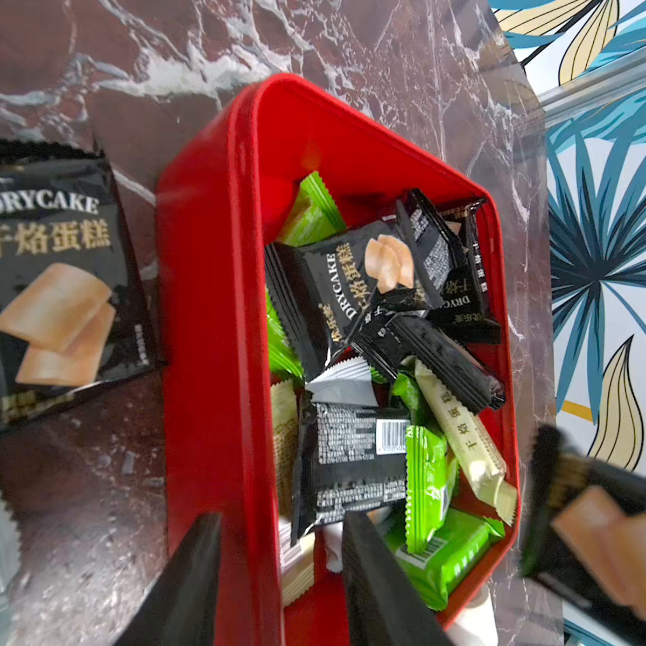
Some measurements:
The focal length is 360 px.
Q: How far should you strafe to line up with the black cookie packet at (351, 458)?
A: Right 3.1 cm
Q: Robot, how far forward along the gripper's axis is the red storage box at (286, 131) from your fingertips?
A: 8.4 cm
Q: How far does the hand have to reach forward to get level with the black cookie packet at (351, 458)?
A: 5.1 cm
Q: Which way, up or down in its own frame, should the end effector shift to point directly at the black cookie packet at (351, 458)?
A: Down
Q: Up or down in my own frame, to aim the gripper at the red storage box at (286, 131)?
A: Up
